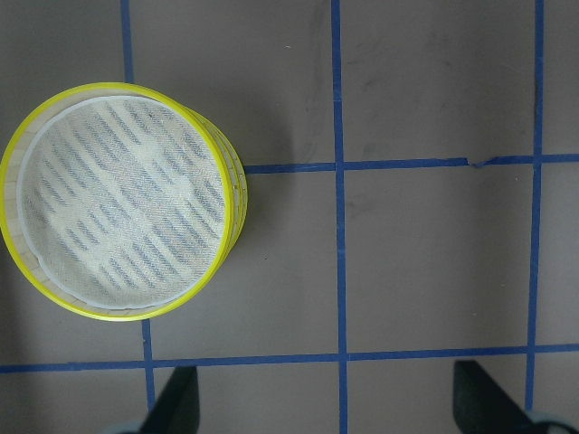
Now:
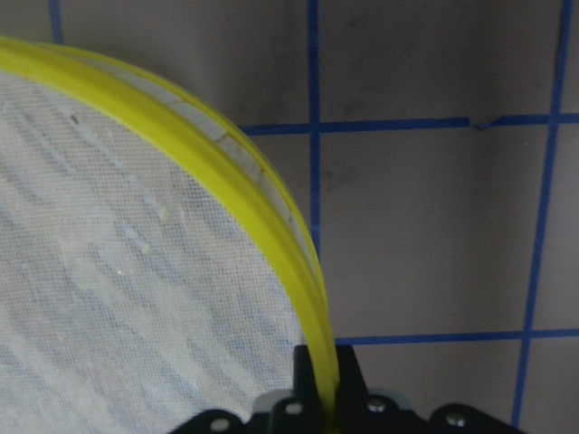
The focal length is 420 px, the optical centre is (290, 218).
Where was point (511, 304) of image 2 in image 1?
[514, 320]
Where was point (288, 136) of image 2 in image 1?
[317, 173]
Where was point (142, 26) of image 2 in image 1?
[201, 86]
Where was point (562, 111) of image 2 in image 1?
[543, 153]
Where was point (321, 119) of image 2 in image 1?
[345, 159]
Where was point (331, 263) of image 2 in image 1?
[354, 283]
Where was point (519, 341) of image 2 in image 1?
[525, 355]
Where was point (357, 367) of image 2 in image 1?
on the gripper
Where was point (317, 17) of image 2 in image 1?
[341, 79]
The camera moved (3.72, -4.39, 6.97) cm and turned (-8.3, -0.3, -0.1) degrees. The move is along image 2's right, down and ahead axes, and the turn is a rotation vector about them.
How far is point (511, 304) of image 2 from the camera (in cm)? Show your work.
Match in image 1: (514, 320)
Lens distortion: small
With the camera's turn undone = (514, 320) rotated by (8.3, 0.3, 0.1) degrees = (511, 258)
Shift in y = 258 - 304 = -46 px
Pixels from centre = 258 - 218 = 40 px
Depth = (focal length * move down - pixels from centre * move ahead) / shift = (420 * (-4.39) - 40 * 6.97) / (-46) = (-1843.8 - 278.8) / (-46) = -2122.6 / (-46) = 46.1 cm
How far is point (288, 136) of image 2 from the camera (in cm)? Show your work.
Match in image 1: (317, 173)
Lens distortion: small
With the camera's turn undone = (317, 173) rotated by (8.3, 0.3, 0.1) degrees = (320, 110)
Shift in x = 320 - 288 = 32 px
Pixels from centre = 320 - 290 = 30 px
Depth = (focal length * move right - pixels from centre * move ahead) / shift = (420 * 3.72 - 30 * 6.97) / 32 = (1562.4 - 209.1) / 32 = 1353.3 / 32 = 42.3 cm
